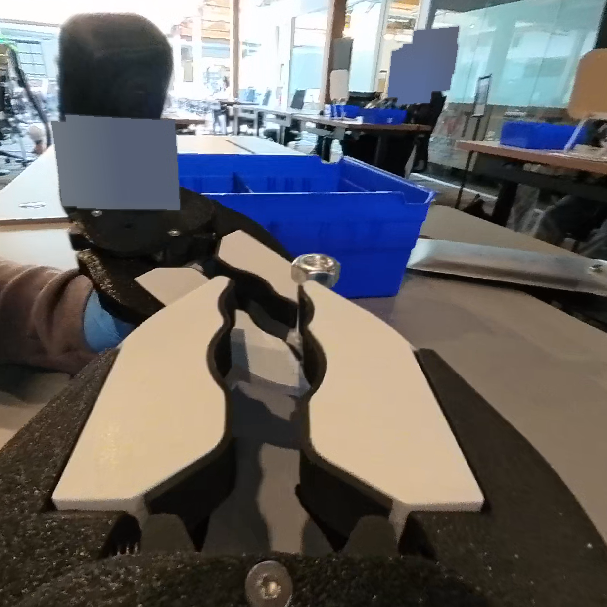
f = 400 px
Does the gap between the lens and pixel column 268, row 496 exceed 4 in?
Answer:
Yes
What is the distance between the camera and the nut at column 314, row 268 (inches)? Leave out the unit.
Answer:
6.0
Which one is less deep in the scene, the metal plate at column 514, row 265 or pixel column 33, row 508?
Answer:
pixel column 33, row 508
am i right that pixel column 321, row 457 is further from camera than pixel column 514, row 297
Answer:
No
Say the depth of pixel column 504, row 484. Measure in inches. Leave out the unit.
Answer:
2.6
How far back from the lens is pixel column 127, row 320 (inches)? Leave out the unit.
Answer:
6.7
